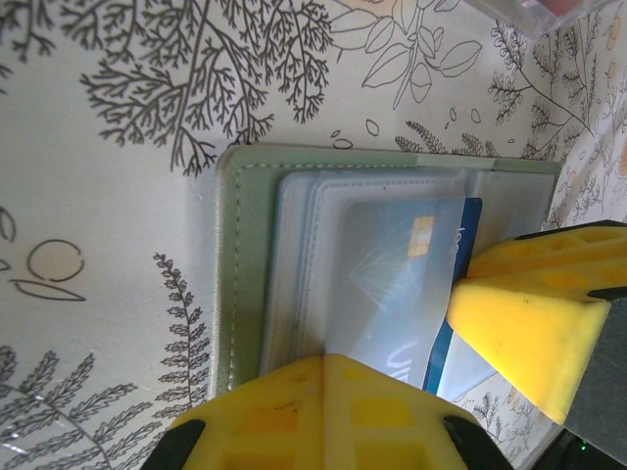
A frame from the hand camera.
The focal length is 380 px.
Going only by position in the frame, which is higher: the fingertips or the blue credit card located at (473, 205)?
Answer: the blue credit card located at (473, 205)
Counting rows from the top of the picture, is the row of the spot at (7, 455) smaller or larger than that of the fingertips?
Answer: larger
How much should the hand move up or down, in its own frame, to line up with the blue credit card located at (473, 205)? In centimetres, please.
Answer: up: 2.7 centimetres
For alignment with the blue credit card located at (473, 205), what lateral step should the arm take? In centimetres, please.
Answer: right: 4.8 centimetres
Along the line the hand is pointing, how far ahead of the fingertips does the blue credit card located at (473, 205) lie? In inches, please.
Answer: roughly 1.8 inches
